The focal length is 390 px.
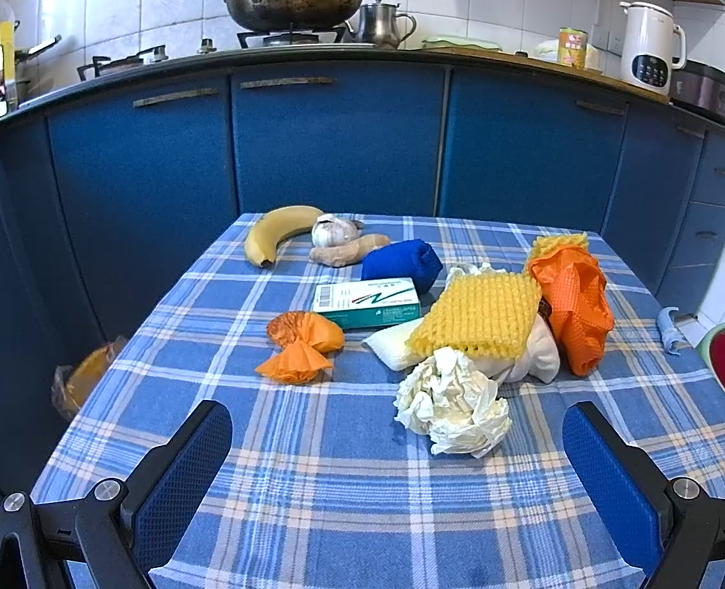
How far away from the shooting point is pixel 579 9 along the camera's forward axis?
3.149 feet

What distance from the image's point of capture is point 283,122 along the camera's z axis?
0.621 meters

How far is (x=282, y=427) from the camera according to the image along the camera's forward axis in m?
0.251

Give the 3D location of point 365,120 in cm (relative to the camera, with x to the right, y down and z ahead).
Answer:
(0.0, -30.4, 64.4)

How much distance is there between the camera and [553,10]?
37.98 inches

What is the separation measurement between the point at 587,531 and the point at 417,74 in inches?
26.97

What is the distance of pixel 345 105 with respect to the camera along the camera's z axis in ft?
2.044

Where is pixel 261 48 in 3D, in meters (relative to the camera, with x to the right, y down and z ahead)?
(-0.178, -0.405, 0.550)

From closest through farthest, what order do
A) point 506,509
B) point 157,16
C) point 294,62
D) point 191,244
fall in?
1. point 506,509
2. point 294,62
3. point 191,244
4. point 157,16

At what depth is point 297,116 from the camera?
62.0 centimetres

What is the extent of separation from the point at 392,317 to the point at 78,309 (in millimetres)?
779

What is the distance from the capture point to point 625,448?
76 mm

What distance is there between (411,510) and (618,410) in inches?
7.03

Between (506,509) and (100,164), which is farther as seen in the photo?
(100,164)

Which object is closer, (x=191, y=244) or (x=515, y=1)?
(x=191, y=244)

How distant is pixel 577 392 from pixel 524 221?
62.3 centimetres

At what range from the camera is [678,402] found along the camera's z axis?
244 mm

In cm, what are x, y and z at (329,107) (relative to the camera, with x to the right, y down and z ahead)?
(-6.2, -31.8, 62.0)

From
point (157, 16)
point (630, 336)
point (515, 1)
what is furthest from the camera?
point (515, 1)

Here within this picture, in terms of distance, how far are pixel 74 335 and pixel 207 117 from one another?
1.972ft

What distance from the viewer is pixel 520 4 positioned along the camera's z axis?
95.1cm

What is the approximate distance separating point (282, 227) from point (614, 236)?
86.7 cm
